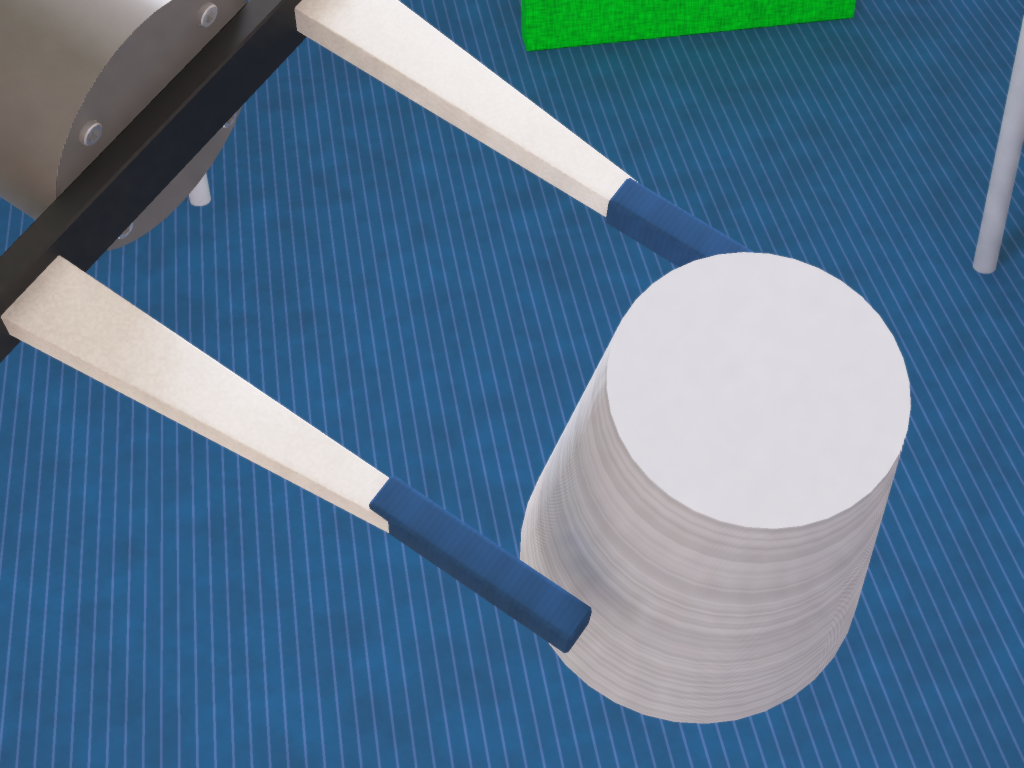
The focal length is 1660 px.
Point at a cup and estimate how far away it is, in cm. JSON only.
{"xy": [723, 487], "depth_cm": 25.9}
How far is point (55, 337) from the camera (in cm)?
30.7
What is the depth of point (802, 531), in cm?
25.9
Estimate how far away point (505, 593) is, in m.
0.288
